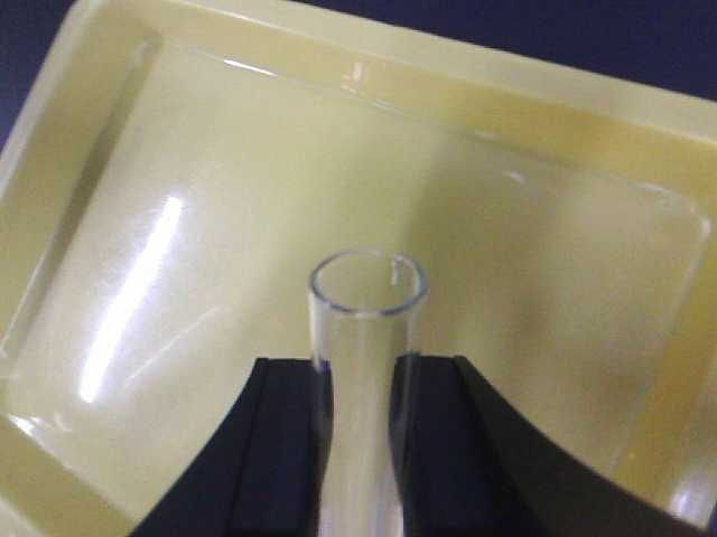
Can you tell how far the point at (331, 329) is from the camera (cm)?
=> roughly 9.9 cm
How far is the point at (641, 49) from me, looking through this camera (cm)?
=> roughly 22.2 cm
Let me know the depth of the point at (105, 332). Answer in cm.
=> roughly 27.8 cm
